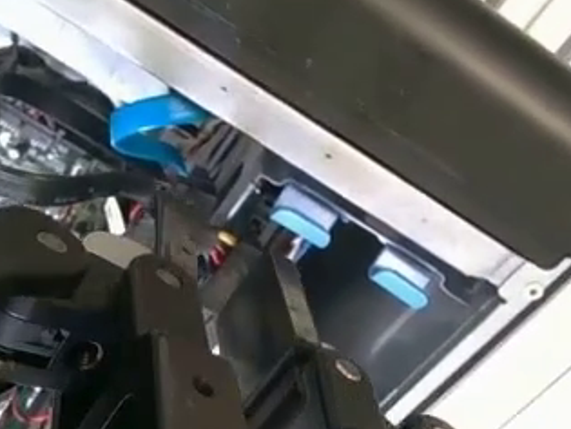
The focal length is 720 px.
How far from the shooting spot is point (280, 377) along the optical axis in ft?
0.436

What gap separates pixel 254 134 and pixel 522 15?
0.196 metres

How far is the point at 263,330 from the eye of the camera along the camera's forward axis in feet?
0.490

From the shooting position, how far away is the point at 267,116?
0.163 meters

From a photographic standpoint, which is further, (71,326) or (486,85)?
(486,85)

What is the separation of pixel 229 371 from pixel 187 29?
84 mm

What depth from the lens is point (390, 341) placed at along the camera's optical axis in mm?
232

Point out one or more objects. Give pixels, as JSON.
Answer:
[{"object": "blue wire", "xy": [153, 125]}]

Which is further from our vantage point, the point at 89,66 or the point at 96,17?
the point at 89,66

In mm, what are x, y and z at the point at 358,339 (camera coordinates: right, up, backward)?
(25, -44, -253)

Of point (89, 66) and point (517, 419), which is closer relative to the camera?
point (89, 66)

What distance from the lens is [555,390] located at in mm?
400

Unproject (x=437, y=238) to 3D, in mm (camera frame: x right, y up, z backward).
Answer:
(36, -6, -176)

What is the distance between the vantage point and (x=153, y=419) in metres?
0.083

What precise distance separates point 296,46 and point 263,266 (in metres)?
0.050

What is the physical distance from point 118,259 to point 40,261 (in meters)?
0.020

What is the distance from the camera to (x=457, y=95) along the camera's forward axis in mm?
162

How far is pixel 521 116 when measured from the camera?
16.5 centimetres
